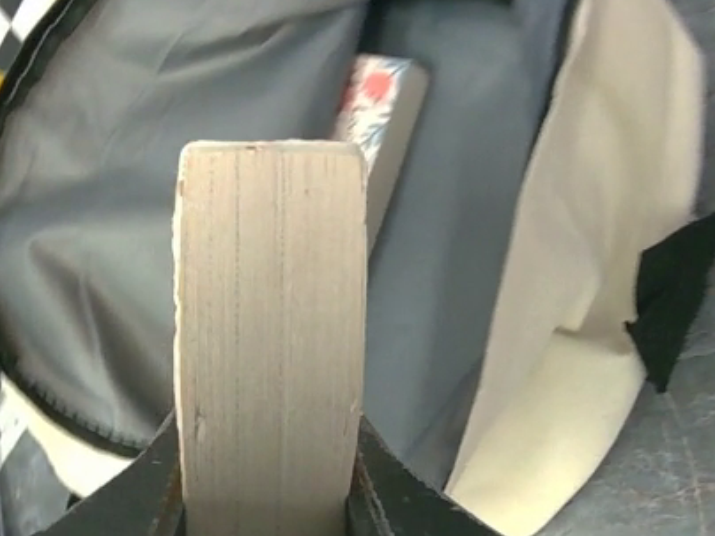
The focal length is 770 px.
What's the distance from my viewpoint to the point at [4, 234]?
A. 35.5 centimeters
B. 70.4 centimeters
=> A
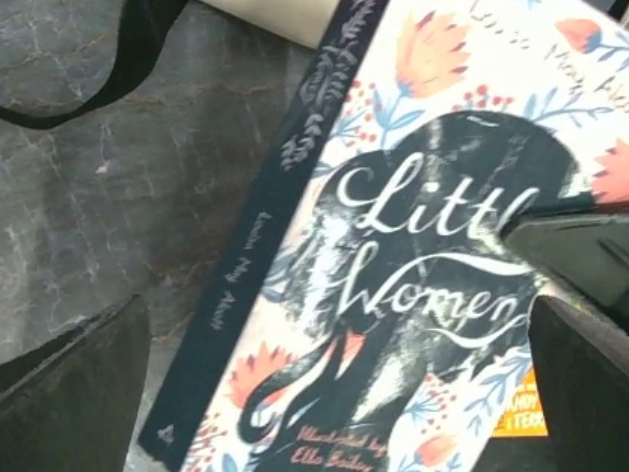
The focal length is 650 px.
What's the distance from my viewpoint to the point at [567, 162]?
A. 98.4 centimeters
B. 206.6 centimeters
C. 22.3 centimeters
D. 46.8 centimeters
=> C
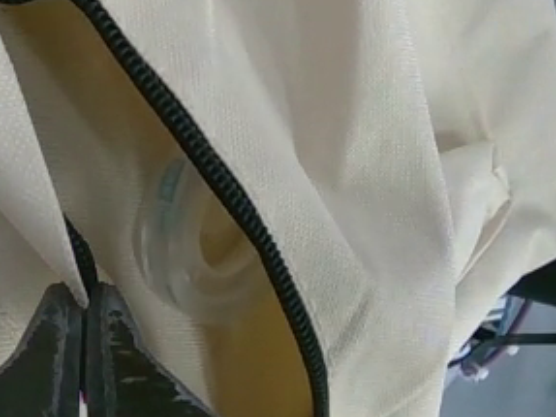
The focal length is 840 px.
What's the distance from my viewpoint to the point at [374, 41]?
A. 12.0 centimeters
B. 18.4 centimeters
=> B
